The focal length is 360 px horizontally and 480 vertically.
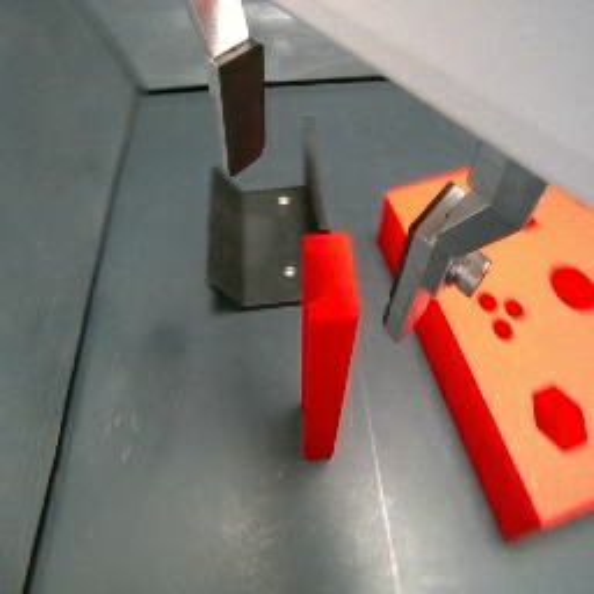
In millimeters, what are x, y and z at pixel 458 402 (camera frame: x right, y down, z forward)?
(133, 61, 285)

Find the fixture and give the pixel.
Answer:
(256,244)

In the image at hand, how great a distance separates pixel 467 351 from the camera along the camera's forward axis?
0.268 meters

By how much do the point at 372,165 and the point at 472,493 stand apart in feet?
0.943

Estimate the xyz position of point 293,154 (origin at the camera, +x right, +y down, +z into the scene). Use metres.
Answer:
(0.004, -0.135, 0.450)

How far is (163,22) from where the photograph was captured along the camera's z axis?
0.497m

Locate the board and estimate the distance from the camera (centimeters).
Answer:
[523, 351], 26.8 centimeters

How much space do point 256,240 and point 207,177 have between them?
0.344 feet

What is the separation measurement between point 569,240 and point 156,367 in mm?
374

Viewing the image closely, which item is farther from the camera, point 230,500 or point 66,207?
point 66,207

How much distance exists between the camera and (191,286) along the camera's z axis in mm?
361

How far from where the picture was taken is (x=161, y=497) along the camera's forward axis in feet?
0.893

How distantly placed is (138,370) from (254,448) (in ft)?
0.388

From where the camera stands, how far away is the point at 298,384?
0.313m

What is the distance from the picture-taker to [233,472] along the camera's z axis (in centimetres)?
28.0

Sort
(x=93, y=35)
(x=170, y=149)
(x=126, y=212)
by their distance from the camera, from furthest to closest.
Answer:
1. (x=93, y=35)
2. (x=170, y=149)
3. (x=126, y=212)

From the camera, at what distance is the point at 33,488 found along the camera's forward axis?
0.261 metres

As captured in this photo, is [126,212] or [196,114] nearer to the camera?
[126,212]

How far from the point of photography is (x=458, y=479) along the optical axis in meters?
0.276
